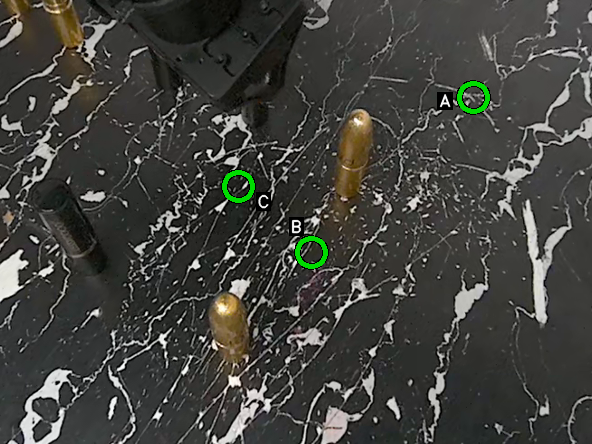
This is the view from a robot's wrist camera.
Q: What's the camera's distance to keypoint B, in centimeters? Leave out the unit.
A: 38.7
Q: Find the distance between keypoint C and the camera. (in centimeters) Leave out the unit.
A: 40.6
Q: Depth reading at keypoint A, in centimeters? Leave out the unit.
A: 44.2
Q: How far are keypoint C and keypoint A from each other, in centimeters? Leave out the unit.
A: 18.5
